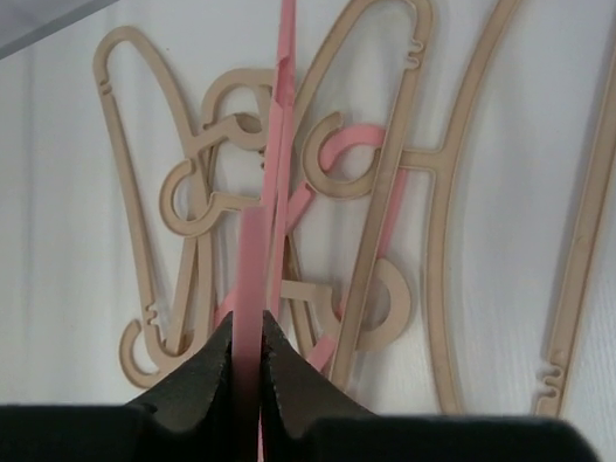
Side of the beige hook near (565, 338) with respect to the end effector: left or right? Right.
In gripper-forward terms, how far away is the beige hook near (565, 338) from the tips? 7.7 cm.
